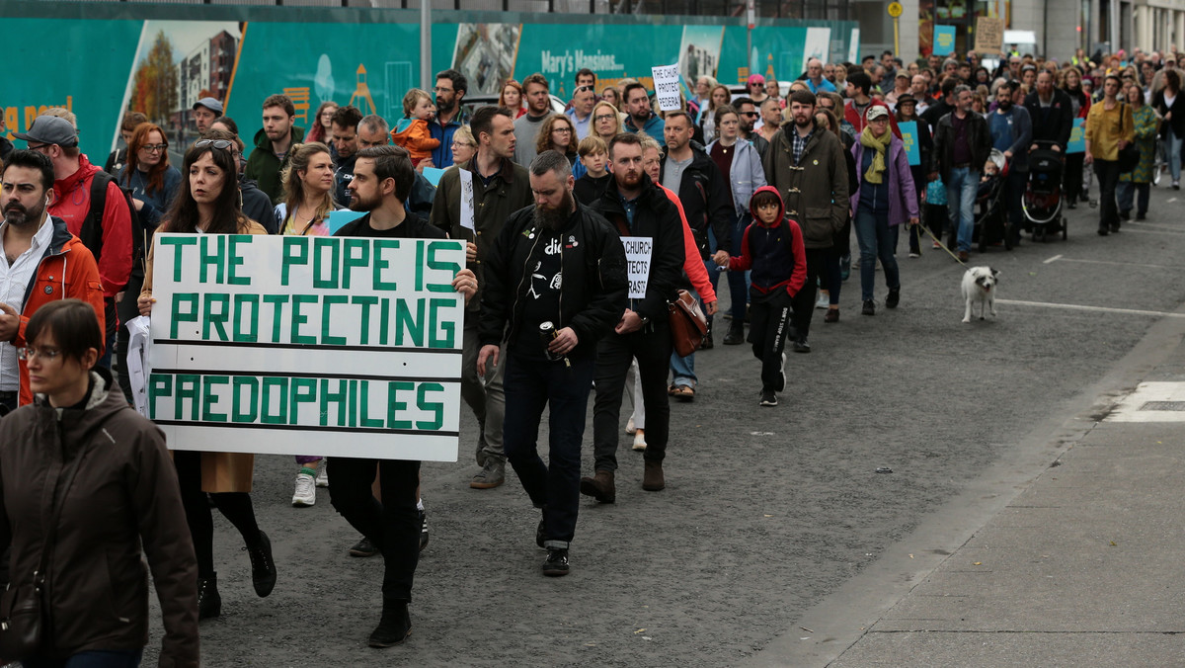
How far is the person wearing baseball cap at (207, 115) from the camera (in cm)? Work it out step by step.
Edges: (203, 97), (203, 133)
True span ≈ 27.6 cm
Span in pixels = 133 - 97 = 36 px
Focal length ≈ 1500 px
Distance from the camera = focal length * true span / span in pixels = 1500 * 27.6 / 36 = 1150.0 cm
